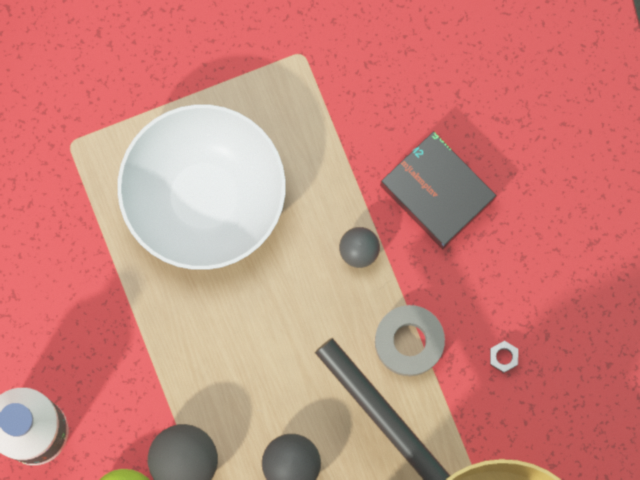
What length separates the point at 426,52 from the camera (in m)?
2.209

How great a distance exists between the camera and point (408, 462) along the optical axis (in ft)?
6.738

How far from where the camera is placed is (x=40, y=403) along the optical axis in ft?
6.707

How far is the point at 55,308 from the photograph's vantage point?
2.168m

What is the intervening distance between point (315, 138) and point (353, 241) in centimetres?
12.1

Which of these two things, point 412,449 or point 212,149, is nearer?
point 412,449

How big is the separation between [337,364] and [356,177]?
0.761ft

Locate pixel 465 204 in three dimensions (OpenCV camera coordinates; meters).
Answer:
(0.140, -0.034, 2.156)

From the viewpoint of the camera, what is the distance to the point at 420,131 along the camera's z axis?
2196 millimetres

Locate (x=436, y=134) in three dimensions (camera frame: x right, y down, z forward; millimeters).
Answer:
(113, -102, 2168)

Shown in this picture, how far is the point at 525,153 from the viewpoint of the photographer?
2.193m

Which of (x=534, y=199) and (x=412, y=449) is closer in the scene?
(x=412, y=449)

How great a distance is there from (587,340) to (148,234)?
436 mm

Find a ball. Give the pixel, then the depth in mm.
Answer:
(182,454), 2079 mm

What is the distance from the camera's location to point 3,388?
7.070ft

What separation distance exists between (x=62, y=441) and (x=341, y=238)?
1.079ft

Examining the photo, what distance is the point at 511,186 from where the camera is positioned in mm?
2188

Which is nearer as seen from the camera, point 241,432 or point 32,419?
point 32,419
